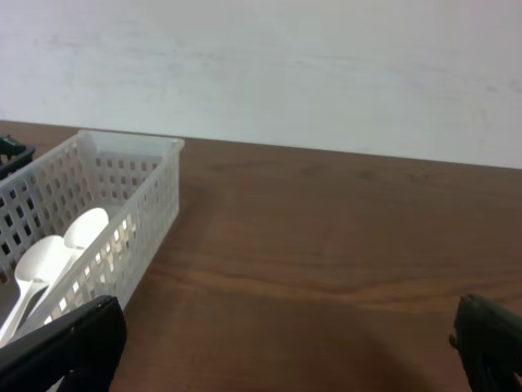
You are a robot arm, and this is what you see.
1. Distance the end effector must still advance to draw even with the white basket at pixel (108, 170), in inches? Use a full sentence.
To be level with the white basket at pixel (108, 170), the gripper must still advance 12.0 in.
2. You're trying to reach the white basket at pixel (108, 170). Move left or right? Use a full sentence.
Relative to my fingers, the white basket at pixel (108, 170) is on my left.
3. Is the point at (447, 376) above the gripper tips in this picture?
No.
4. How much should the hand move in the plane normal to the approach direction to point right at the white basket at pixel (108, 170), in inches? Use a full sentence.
In the gripper's frame, pointing the fingers straight at the white basket at pixel (108, 170) calls for a shift of 7.9 in to the left and 2.8 in down.
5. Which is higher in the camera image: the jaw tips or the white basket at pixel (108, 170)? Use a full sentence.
In the camera image, the white basket at pixel (108, 170) appears higher than the jaw tips.
